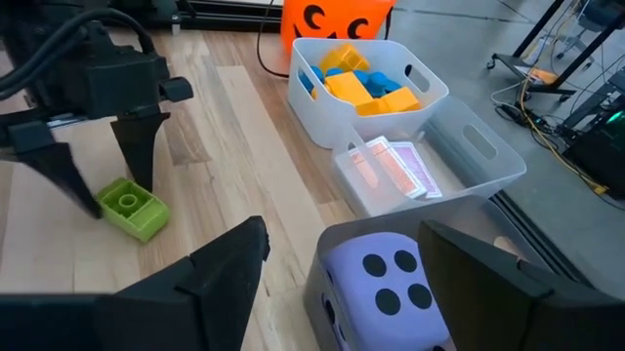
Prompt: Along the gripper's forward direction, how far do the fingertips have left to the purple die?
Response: about 9.1 centimeters

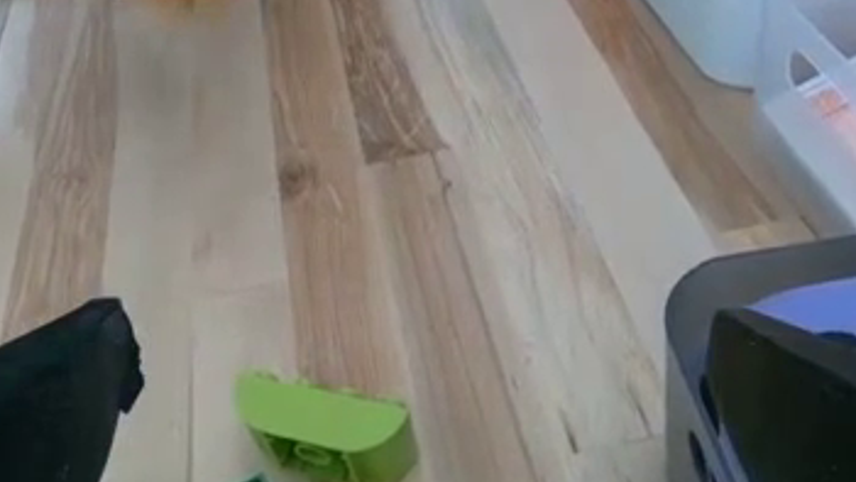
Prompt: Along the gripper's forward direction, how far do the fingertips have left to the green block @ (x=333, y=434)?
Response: about 12.4 centimeters

